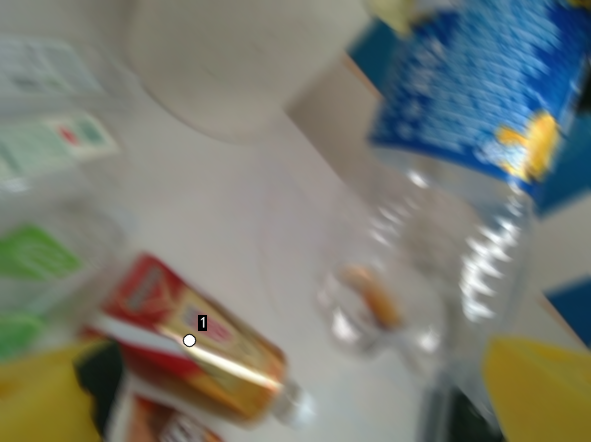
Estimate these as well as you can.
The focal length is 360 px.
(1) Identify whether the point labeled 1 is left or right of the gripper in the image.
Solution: Compared with the jaws, the point labeled 1 is off to the left.
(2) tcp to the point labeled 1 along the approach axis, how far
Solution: Measured along the approach axis, the fingertips are short of the point labeled 1 by 4.3 inches.
